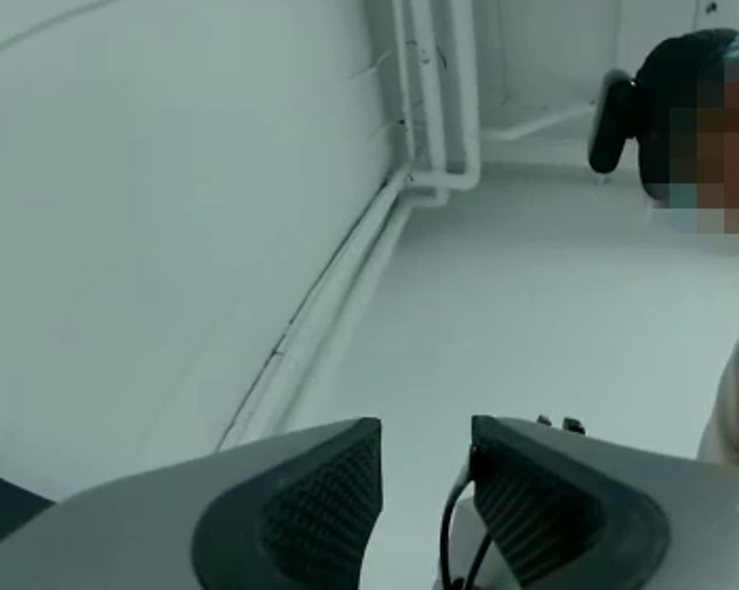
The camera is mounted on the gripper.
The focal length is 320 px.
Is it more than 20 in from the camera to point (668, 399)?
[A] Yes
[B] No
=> [A]
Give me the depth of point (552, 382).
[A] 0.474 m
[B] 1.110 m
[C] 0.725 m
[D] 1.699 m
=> [B]
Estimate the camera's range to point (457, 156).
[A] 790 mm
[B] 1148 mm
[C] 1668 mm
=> [C]
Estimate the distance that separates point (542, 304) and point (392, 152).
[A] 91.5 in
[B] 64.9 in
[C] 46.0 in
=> [C]
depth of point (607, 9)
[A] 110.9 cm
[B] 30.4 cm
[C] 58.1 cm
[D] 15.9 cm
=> [A]
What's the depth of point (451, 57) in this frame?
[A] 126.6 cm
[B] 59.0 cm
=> [A]
